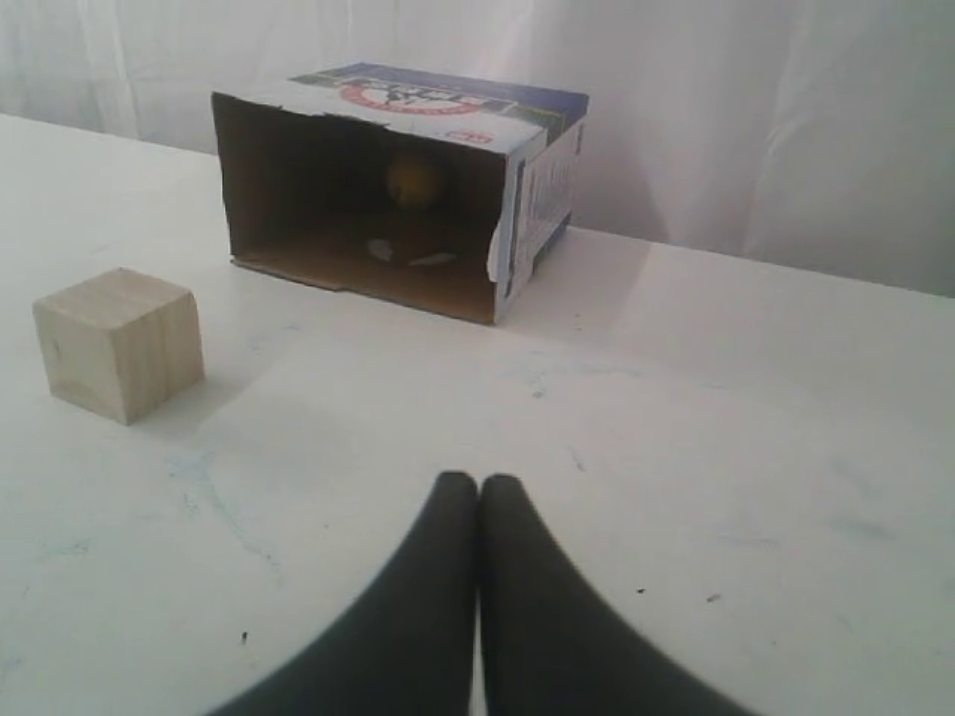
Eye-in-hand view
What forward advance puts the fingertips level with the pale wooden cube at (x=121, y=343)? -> 11.0 in
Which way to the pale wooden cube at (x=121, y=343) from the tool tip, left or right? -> Left
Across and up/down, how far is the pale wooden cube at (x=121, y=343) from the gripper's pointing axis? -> Left by 7.5 in / down by 3.1 in
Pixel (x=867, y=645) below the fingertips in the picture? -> Yes
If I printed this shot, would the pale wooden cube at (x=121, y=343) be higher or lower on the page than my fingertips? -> Higher
